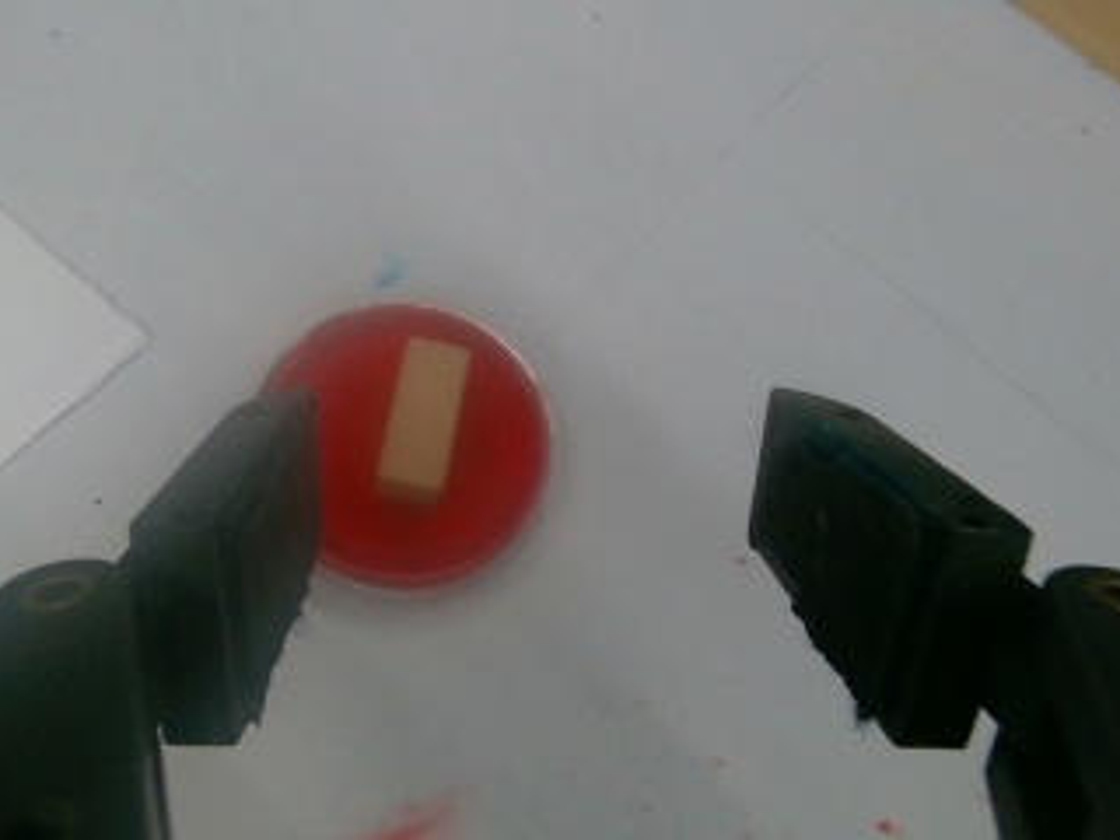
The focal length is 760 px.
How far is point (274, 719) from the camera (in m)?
0.184
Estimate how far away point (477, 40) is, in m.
0.259
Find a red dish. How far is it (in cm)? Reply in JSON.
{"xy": [509, 421], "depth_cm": 20.2}
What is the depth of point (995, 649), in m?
0.070
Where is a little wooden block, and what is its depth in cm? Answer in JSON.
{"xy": [425, 414], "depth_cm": 17.4}
